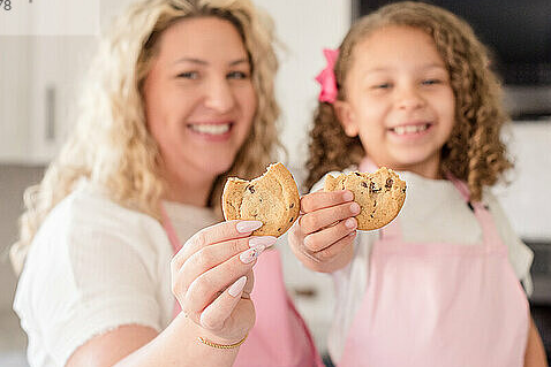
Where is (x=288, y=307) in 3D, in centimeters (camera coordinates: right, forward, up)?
(1, 68, -11)

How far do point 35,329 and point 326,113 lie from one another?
29 cm

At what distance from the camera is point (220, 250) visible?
0.41 meters

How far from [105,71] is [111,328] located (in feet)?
0.79

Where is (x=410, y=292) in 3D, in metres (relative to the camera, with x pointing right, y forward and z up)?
(0.10, 0.58, -0.08)

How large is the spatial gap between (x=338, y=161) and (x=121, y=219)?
179 mm

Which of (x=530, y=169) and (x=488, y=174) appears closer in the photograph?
(x=488, y=174)

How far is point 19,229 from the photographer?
1.58 meters

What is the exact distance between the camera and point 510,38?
3.80ft

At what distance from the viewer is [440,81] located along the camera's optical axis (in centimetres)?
55

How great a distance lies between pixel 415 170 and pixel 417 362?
0.14 meters

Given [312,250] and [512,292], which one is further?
[512,292]

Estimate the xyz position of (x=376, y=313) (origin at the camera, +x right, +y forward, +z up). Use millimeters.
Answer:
(77, 580, -99)

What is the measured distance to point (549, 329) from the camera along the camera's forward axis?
137 cm

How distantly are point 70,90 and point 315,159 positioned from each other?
0.77 meters

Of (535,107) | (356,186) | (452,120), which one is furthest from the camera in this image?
(535,107)

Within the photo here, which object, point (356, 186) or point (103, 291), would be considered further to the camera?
point (103, 291)

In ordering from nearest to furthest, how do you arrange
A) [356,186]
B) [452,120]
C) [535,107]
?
[356,186] → [452,120] → [535,107]

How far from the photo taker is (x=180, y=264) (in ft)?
1.43

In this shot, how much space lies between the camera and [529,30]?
1.15 metres

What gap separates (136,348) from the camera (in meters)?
0.54

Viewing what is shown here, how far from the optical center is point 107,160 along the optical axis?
655 mm

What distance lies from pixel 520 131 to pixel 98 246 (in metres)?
1.00
